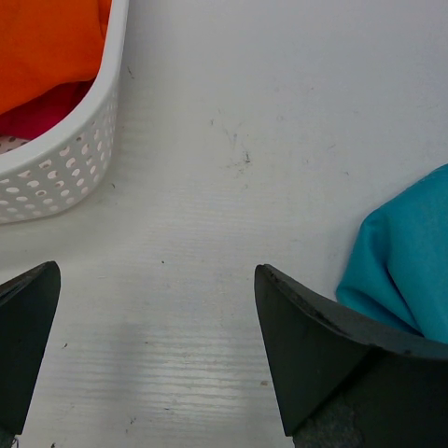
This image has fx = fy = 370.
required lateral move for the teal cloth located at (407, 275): right
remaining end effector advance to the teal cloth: 0.019m
